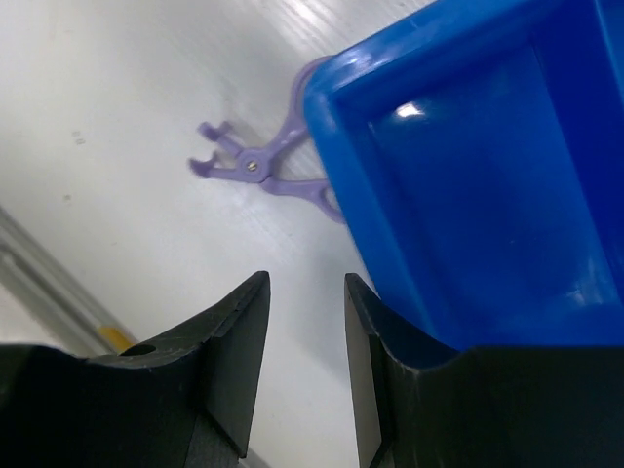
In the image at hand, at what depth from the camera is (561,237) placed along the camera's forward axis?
0.595 feet

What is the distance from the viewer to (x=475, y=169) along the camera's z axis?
0.597ft

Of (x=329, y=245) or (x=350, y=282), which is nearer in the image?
(x=350, y=282)

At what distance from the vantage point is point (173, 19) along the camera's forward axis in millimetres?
200

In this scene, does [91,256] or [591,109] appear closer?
[591,109]

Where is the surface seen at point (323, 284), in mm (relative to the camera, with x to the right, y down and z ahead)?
(1, 30, 219)

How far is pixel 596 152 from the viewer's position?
0.511 ft

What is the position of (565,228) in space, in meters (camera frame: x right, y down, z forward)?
(0.116, -0.001, 0.180)

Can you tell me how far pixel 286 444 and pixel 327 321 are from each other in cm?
9.8

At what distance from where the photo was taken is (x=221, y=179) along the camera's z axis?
8.53 inches

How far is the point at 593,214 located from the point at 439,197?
0.069 meters

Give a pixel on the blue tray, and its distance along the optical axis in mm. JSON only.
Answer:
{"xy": [468, 195], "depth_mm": 186}

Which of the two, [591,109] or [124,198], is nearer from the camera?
[591,109]

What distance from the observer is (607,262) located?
17.9 centimetres

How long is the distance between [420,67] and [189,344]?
0.119 metres

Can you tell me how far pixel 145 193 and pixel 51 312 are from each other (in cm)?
12.7

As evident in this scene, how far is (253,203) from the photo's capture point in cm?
21.6

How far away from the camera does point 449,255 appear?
195 millimetres
